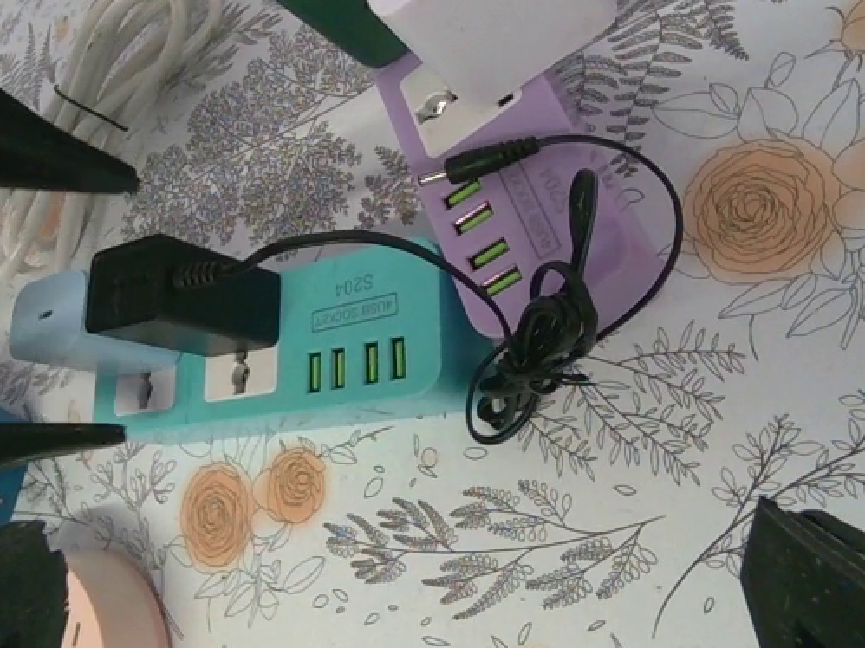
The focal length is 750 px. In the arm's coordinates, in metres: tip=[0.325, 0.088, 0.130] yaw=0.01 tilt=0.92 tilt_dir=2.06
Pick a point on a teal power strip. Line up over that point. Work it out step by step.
Teal power strip: pixel (307, 368)
Where the gripper would land: (669, 559)
Offset right in the picture ≈ -0.096 m
Offset up in the picture ≈ 0.056 m
Picture right, in the arm's axes = (cos(yaw), sin(yaw)) = (cos(0.01), sin(0.01)) = (1.000, 0.010)
Picture up, in the arm's axes = (-sin(yaw), cos(yaw)) = (-0.010, 1.000)
Move = offset right · picture right + offset up · picture up = -0.096 · (1.000, 0.010) + 0.056 · (-0.010, 1.000) = (-0.097, 0.055) m
Goal = tip + move = (0.325, 0.088) + (-0.097, 0.055) = (0.228, 0.143) m
Distance to move = √((-0.097)² + 0.055²) = 0.112 m
Lined up already (within 0.02 m)? 0.112 ≥ 0.02, so no
